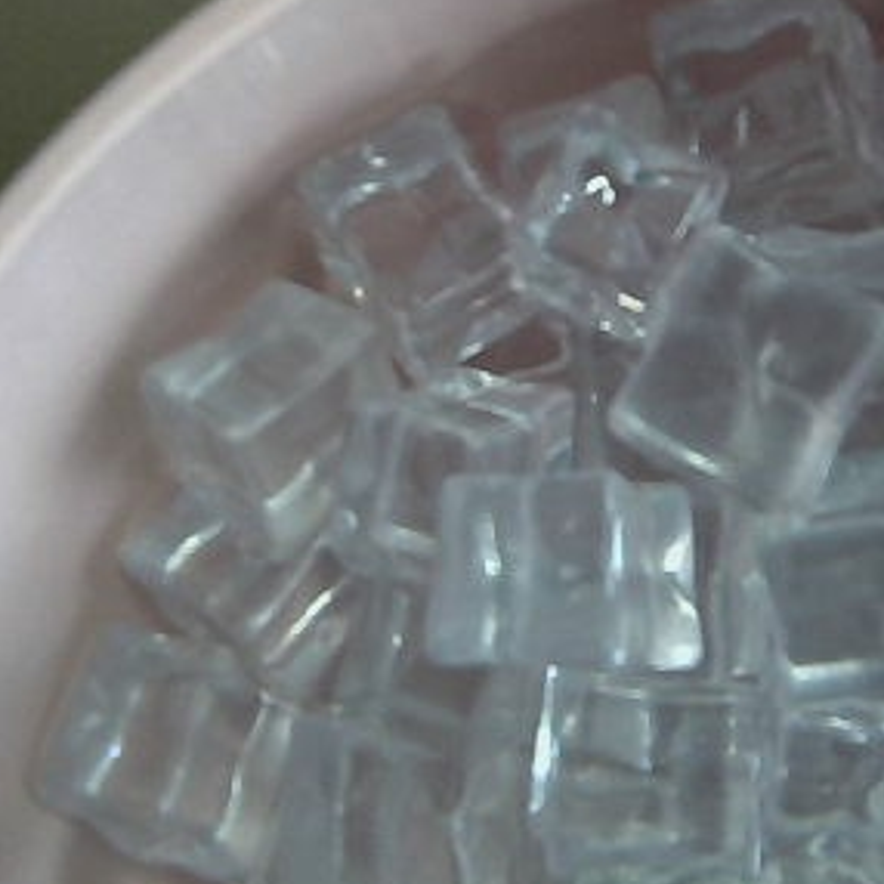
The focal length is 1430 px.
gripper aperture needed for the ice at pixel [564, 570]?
20 millimetres
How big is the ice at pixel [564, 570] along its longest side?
28 millimetres
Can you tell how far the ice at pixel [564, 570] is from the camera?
154 millimetres
